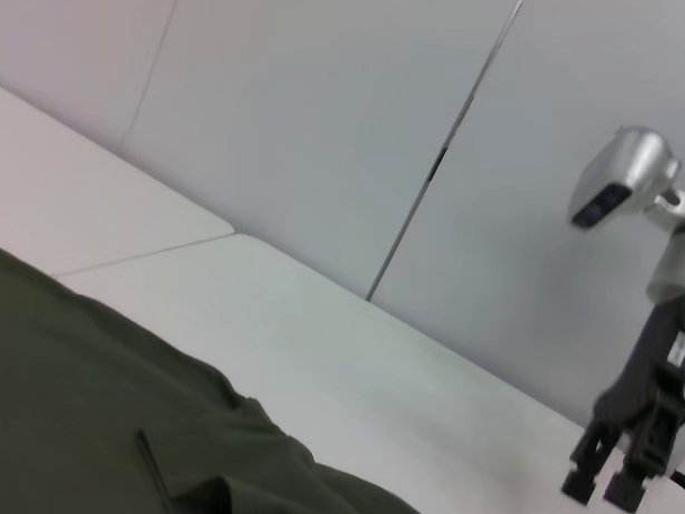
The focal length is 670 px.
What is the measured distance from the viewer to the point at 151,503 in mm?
361

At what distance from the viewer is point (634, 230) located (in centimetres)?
71.7

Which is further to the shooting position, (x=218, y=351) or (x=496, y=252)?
(x=496, y=252)

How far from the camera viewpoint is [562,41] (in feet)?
2.30

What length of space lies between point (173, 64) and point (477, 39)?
1.219 feet

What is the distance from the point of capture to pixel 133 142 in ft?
2.90

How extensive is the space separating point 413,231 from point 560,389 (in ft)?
0.79

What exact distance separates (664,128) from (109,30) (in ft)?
2.17

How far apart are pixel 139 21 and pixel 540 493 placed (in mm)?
701

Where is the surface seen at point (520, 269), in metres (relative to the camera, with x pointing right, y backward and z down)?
(0.198, -0.760, 0.014)

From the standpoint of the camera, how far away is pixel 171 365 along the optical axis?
487 millimetres

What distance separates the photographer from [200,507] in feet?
1.22

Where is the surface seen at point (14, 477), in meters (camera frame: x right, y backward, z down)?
(-0.163, -0.337, 0.110)

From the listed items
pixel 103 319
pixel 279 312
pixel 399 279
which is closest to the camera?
pixel 103 319

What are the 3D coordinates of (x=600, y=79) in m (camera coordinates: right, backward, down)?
(0.260, -0.697, -0.180)

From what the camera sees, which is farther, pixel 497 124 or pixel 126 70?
pixel 126 70

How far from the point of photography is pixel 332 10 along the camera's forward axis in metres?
0.77

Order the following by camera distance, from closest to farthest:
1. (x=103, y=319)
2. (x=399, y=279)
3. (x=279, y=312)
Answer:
(x=103, y=319) < (x=279, y=312) < (x=399, y=279)

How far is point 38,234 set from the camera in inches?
23.46

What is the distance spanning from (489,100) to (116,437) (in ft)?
1.72

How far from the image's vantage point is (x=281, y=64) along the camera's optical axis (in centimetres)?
79.8

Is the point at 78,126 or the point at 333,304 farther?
the point at 78,126

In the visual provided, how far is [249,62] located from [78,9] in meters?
0.25
